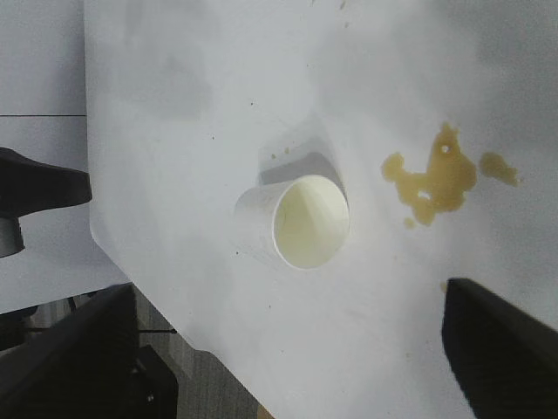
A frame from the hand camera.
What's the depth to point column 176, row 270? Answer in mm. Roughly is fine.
598
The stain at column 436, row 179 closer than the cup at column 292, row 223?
yes
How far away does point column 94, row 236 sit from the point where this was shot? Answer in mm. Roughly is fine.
852
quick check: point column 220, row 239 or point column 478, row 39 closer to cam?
point column 478, row 39
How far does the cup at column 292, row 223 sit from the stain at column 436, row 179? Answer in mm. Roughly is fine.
147
